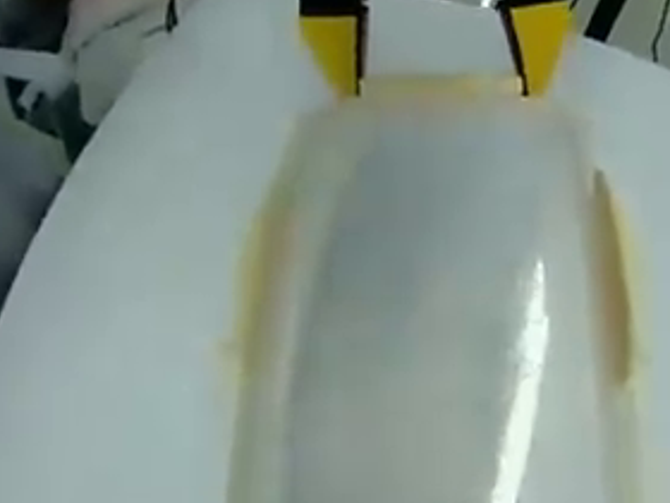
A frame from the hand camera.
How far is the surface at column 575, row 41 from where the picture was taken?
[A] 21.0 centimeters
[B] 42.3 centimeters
[B] 42.3 centimeters
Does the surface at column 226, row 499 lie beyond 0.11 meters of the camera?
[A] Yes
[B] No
[A] Yes
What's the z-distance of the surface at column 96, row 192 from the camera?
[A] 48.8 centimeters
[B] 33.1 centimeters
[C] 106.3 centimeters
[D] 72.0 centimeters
[B] 33.1 centimeters
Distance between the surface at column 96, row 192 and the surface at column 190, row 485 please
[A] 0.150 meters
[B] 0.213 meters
[B] 0.213 meters
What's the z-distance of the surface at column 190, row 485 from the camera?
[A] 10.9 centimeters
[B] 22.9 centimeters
[B] 22.9 centimeters
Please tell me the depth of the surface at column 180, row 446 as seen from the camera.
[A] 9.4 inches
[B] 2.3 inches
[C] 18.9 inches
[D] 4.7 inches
[A] 9.4 inches
